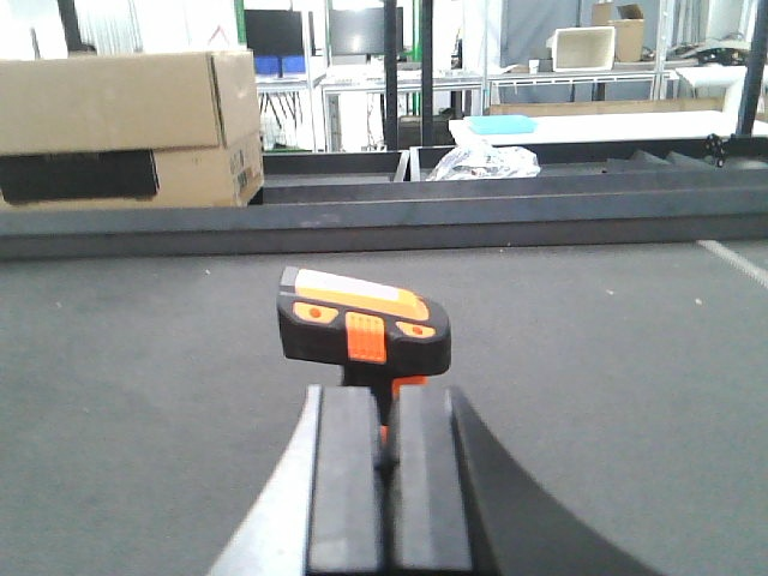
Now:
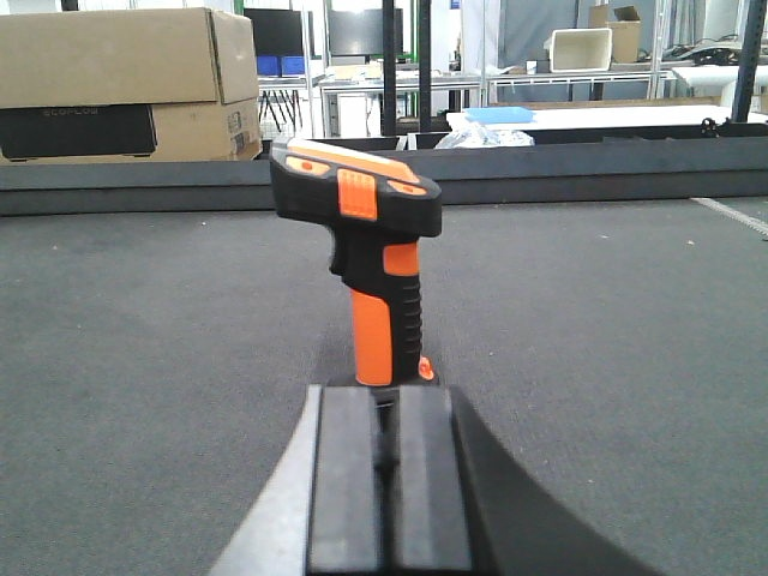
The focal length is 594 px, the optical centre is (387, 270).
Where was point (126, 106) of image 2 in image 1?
[128, 152]
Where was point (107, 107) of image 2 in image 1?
[109, 152]
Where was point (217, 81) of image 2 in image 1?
[219, 125]
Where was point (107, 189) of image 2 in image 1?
[110, 234]
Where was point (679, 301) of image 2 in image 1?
[688, 381]
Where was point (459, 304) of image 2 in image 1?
[466, 382]
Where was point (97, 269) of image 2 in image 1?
[102, 332]
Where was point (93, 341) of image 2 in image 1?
[99, 429]
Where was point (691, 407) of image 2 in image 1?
[703, 522]
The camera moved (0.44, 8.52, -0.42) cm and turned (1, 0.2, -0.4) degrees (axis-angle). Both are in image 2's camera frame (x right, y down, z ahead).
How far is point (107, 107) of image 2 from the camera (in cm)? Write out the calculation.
Same point in image 1: (109, 152)
Lens distortion: small
Corrected for the turn = (109, 152) rotated by (-1, -0.2, 0.4) degrees = (108, 161)
Parallax in y = 161 − 107 = 54 px
Pixels from centre = 161 − 270 = -109 px
Depth = (focal length × move down − pixels from centre × move ahead) ÷ parallax = (594 × 8.52 − (-109) × (-0.42)) ÷ 54 = (5060.88 − 45.78) ÷ 54 = 5015.1 ÷ 54 = 92.9 cm
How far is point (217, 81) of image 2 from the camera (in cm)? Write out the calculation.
Same point in image 1: (219, 125)
Lens distortion: small
Corrected for the turn = (219, 125) rotated by (-1, -0.2, 0.4) degrees = (218, 135)
Parallax in y = 135 − 81 = 54 px
Pixels from centre = 135 − 270 = -135 px
Depth = (focal length × move down − pixels from centre × move ahead) ÷ parallax = (594 × 8.52 − (-135) × (-0.42)) ÷ 54 = (5060.88 − 56.7) ÷ 54 = 5004.18 ÷ 54 = 92.7 cm
